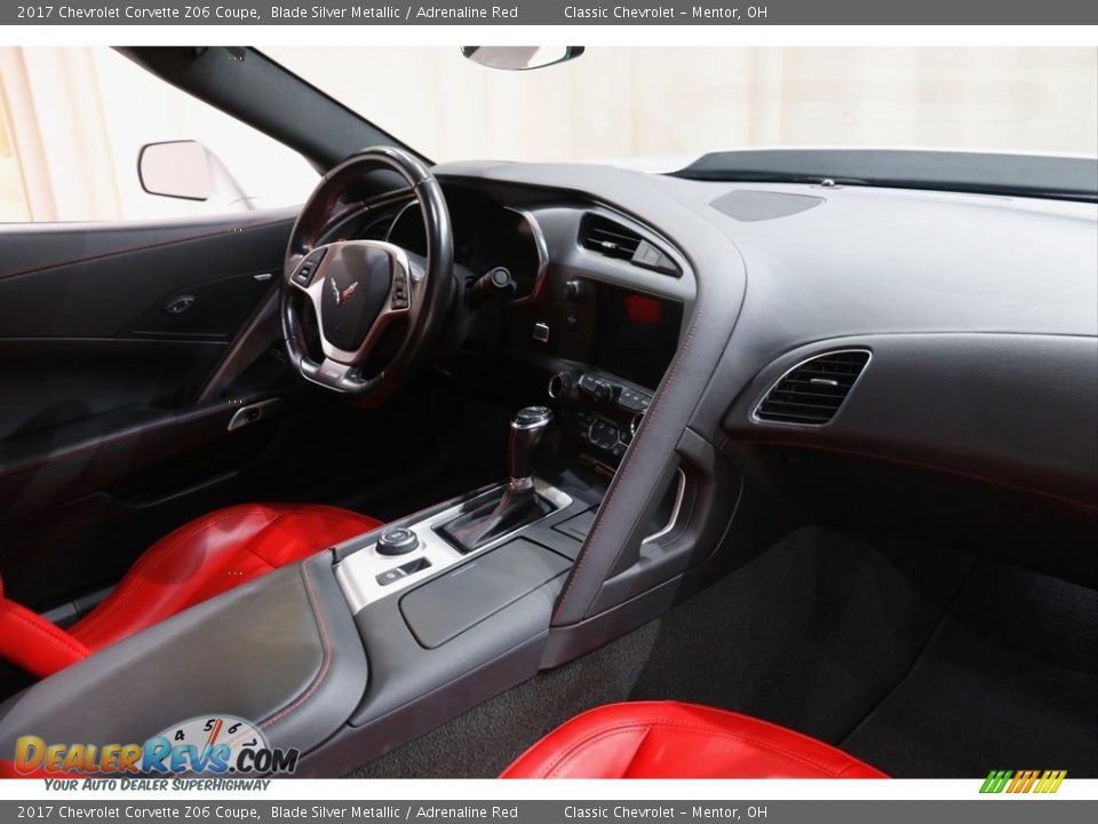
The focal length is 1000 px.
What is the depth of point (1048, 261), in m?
0.906
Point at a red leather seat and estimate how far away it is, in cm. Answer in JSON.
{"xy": [679, 746], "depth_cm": 88.9}
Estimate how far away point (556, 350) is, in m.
1.261
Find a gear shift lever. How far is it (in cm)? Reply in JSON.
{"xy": [512, 492], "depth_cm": 113.7}
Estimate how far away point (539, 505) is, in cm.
113.7
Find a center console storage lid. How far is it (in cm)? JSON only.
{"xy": [478, 591], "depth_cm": 95.7}
